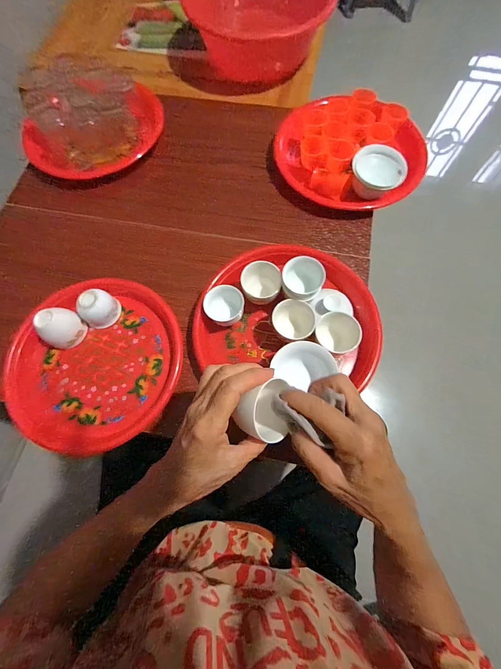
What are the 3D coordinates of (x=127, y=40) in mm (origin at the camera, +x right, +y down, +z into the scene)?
(-303, -725, 692)

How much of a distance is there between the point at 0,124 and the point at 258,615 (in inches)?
40.62

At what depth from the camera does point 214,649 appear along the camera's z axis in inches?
8.58

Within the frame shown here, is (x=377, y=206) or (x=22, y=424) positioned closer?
(x=22, y=424)

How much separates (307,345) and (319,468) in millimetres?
162

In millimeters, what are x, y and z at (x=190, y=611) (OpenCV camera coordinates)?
(-53, 243, 246)

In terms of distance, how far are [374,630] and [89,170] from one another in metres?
0.75

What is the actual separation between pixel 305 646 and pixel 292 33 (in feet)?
3.19

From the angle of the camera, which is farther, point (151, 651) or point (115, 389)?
point (115, 389)

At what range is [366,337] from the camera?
387mm

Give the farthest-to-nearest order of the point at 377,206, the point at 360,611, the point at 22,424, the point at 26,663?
the point at 377,206 > the point at 22,424 > the point at 360,611 > the point at 26,663

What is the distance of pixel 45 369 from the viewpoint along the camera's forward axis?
0.40 metres

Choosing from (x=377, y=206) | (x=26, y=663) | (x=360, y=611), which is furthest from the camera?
(x=377, y=206)

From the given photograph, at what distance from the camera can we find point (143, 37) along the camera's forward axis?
2.269 ft

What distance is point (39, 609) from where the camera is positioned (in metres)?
0.23

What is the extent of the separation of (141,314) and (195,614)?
35.1cm

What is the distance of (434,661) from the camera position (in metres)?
0.22

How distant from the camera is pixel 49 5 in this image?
68.7 cm

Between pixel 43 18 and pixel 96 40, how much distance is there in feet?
0.39

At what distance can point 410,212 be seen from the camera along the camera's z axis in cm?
186.6

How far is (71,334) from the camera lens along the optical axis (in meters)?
0.40

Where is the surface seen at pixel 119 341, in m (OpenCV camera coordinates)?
(-0.195, 0.010, 0.415)
